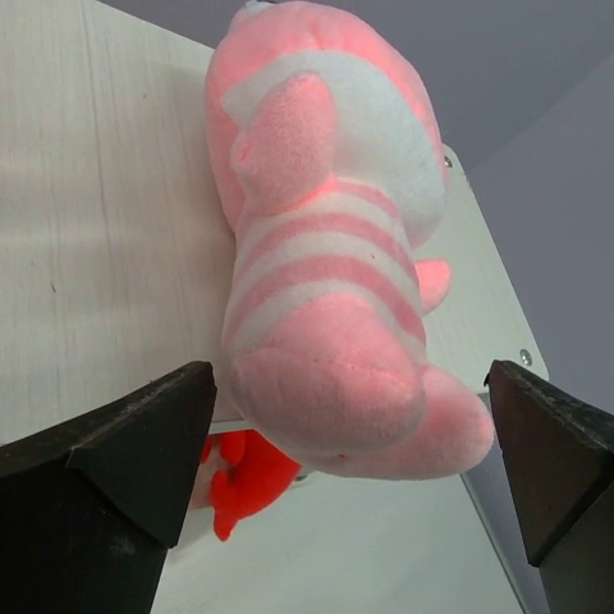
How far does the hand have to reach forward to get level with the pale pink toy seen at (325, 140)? The approach-axis offset between the TCP and the pale pink toy seen at (325, 140) is 5.1 centimetres.
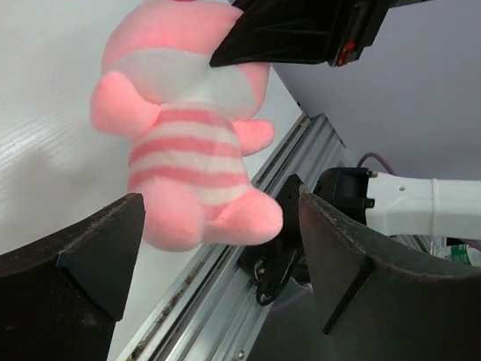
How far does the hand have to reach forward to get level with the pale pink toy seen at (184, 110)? The approach-axis offset between the TCP and the pale pink toy seen at (184, 110) is 7.2 centimetres.
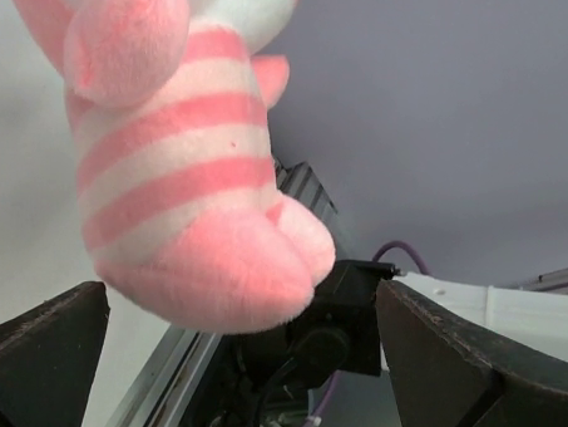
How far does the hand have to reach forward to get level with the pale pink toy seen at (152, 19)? The approach-axis offset between the TCP and the pale pink toy seen at (152, 19) is 3.2 centimetres.
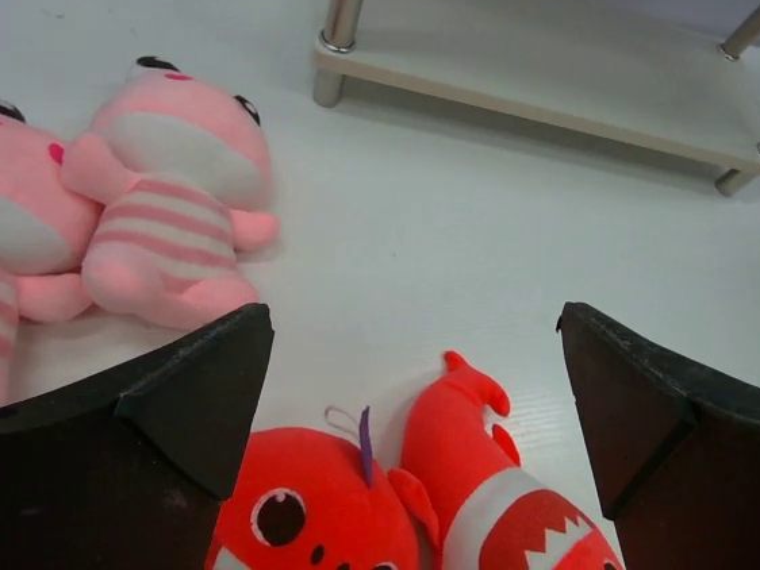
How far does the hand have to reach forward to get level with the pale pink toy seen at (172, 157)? The approach-axis offset between the TCP and the pale pink toy seen at (172, 157) is 16.0 centimetres.
